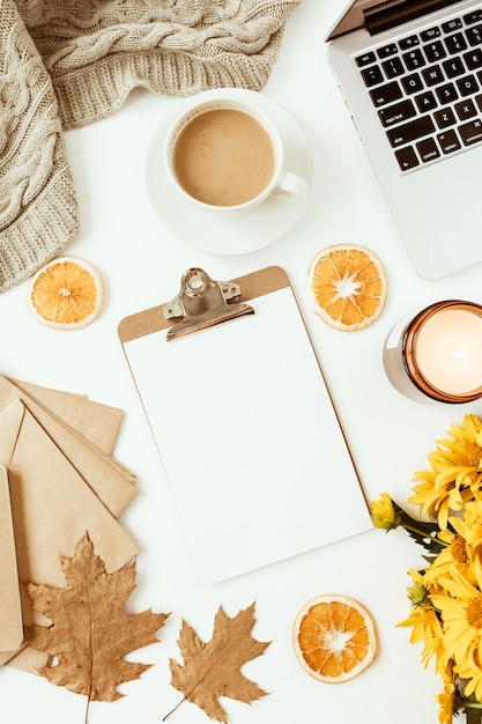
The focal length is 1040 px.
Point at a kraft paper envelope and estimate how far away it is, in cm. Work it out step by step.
Position in the image: (79, 413)
Endpoints: (9, 377), (118, 433)
Size in pixels = √((118 - 9)² + (433 - 377)²) = 123 px
True size ≈ 10.4 cm
Depth = focal length × true size / size in pixels = 1040 × 10.4 / 123 = 87.9 cm
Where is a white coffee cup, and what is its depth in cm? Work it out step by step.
Position in the image: (228, 156)
Endpoints: (170, 127), (305, 196)
Size in pixels = √((305 - 170)² + (196 - 127)²) = 152 px
True size ≈ 12.4 cm
Depth = focal length × true size / size in pixels = 1040 × 12.4 / 152 = 84.8 cm
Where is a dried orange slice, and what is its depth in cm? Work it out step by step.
Position in the image: (334, 638)
Endpoints: (325, 596), (343, 680)
Size in pixels = √((343 - 325)² + (680 - 596)²) = 86 px
True size ≈ 7.3 cm
Depth = focal length × true size / size in pixels = 1040 × 7.3 / 86 = 88.3 cm
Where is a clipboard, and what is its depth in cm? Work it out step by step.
Position in the image: (243, 423)
Endpoints: (192, 268), (289, 555)
Size in pixels = √((289 - 192)² + (555 - 268)²) = 303 px
True size ≈ 25.7 cm
Depth = focal length × true size / size in pixels = 1040 × 25.7 / 303 = 88.2 cm
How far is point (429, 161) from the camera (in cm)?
86.7
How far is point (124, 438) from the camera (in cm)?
89.3
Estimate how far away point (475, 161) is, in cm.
86.9
